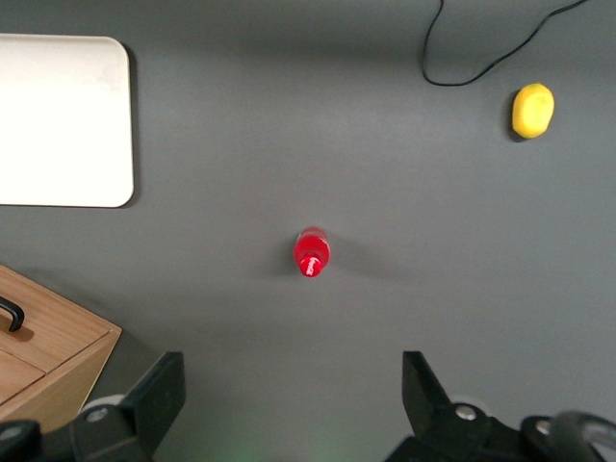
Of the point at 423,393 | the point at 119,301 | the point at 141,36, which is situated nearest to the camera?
the point at 423,393

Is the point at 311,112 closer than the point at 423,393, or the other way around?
the point at 423,393

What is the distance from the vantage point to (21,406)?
43.5cm

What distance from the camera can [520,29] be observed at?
0.593m

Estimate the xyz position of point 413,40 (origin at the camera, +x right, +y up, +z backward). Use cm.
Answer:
(16.2, 30.7, -59.3)

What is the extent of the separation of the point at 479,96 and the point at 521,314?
0.389 m

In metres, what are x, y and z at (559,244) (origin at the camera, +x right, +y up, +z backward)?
(0.433, -0.024, -0.645)

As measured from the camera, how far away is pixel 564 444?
8.5cm

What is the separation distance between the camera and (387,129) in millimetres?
613

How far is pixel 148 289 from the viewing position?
64.7 cm

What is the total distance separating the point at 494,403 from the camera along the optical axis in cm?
68.7

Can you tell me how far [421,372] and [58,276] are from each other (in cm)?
70.9

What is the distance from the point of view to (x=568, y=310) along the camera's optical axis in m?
0.663

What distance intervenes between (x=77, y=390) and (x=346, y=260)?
48.1 cm

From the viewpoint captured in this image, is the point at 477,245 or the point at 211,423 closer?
the point at 477,245

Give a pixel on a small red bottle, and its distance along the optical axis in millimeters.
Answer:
[310,252], 473 millimeters

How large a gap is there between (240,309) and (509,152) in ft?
1.754

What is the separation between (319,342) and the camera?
0.665 m
